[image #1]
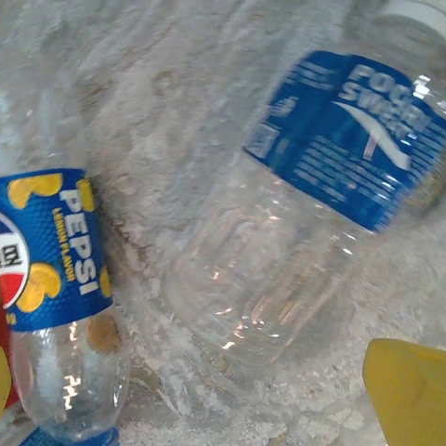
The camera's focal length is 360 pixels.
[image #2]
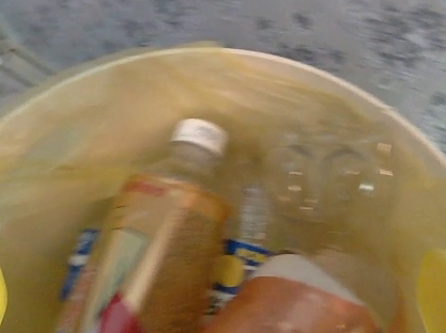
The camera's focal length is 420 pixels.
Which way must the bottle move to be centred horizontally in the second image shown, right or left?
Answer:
right
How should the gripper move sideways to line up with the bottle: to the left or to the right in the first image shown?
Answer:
right
